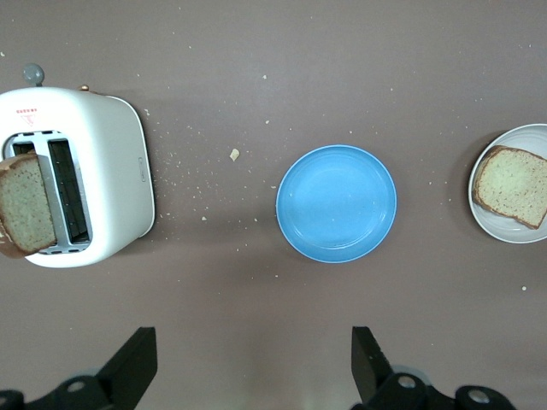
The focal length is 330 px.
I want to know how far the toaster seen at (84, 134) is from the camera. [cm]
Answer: 38.7 cm
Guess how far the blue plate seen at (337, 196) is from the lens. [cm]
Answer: 56.0 cm
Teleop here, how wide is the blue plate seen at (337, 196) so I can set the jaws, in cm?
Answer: 19.9 cm
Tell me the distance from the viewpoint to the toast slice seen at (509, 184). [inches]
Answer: 21.3 in
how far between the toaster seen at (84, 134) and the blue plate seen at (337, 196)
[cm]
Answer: 37.8 cm
